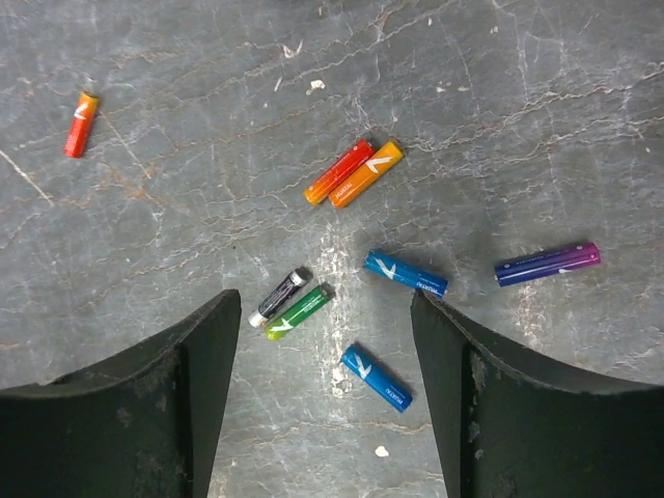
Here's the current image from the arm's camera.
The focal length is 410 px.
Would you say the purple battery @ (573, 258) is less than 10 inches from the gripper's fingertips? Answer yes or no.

yes

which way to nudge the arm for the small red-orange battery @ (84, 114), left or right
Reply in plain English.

The side of the gripper that the small red-orange battery @ (84, 114) is on is the left.

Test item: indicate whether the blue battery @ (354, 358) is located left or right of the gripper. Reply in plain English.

Relative to my fingers, the blue battery @ (354, 358) is on my right.

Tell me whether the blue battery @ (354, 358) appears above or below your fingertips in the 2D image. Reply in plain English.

In the 2D image, the blue battery @ (354, 358) is below the fingertips.

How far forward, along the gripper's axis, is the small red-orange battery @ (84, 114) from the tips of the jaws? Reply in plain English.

The approach depth from the fingertips to the small red-orange battery @ (84, 114) is about 6.0 inches.

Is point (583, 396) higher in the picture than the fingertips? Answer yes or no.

No.

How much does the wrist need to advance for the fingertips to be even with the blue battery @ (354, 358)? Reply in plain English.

The approach-axis offset between the TCP and the blue battery @ (354, 358) is 0.4 inches.

